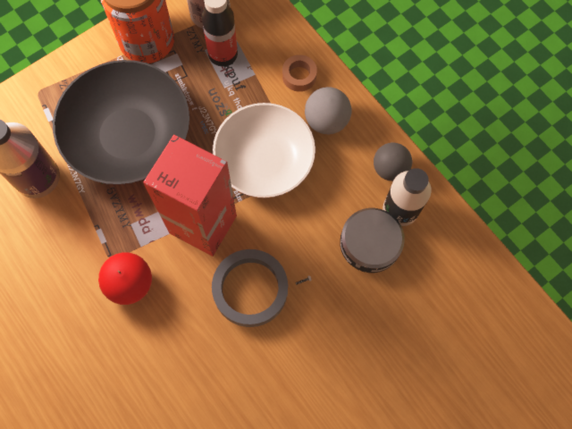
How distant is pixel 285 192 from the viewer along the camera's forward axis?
3.165ft

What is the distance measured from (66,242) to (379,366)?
45.8 centimetres

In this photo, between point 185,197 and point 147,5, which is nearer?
point 185,197

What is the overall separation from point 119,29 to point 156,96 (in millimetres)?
107

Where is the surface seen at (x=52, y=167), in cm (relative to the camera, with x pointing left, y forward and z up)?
(32.2, 97.5, 6.5)

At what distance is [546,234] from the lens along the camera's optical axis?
1.872 metres

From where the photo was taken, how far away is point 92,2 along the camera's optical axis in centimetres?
207.4

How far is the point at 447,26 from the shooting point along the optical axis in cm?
206.3

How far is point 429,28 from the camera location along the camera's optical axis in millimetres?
2061

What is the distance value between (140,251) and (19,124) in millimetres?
229

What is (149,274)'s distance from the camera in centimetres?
92.6

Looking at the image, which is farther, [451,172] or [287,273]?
[451,172]

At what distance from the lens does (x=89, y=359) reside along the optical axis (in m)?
0.931

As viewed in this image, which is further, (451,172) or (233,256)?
(451,172)

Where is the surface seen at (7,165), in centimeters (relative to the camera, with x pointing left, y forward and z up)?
(35.0, 89.0, 6.1)

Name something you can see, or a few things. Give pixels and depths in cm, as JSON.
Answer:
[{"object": "bowl", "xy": [265, 149], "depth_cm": 102.1}, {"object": "bottle", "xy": [407, 196], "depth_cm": 90.3}]

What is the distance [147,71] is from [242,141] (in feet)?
0.556

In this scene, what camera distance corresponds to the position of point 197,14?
3.455 ft
